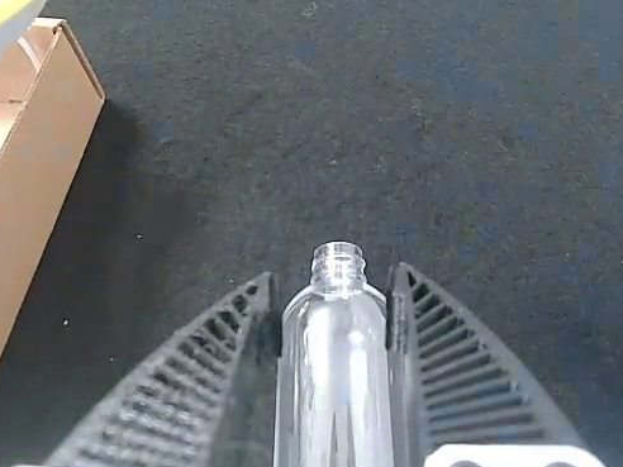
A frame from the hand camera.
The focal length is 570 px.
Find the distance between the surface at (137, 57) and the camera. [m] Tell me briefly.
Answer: 0.321 m, roughly.
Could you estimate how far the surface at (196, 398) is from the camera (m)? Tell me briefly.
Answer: It's 0.100 m away.
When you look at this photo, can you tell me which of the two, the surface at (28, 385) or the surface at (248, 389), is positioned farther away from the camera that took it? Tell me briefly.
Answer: The surface at (28, 385).
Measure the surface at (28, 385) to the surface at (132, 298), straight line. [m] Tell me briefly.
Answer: I'd say 0.050 m.
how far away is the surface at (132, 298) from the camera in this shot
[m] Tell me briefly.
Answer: Close to 0.246 m.
